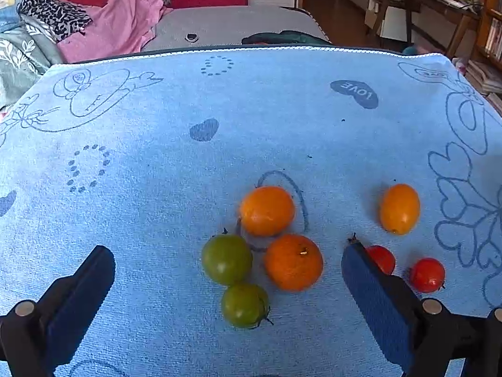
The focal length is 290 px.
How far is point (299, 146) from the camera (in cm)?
28.4
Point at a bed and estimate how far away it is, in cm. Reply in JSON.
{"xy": [222, 25], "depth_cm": 162.2}
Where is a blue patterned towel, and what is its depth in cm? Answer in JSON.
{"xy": [147, 147], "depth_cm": 28.8}
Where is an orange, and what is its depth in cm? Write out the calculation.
Pixel: (293, 261)
Edges: (271, 280), (316, 244)
Apparent span = √((316 − 271)² + (280 − 244)²) = 58 px
Physical span ≈ 3.7 cm
Distance from the camera = focal length × physical span / apparent span = 290 × 3.7 / 58 = 18.5 cm
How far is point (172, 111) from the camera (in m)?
0.331
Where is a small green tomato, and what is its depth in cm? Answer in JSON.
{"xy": [245, 305], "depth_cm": 15.6}
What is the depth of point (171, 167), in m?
0.269
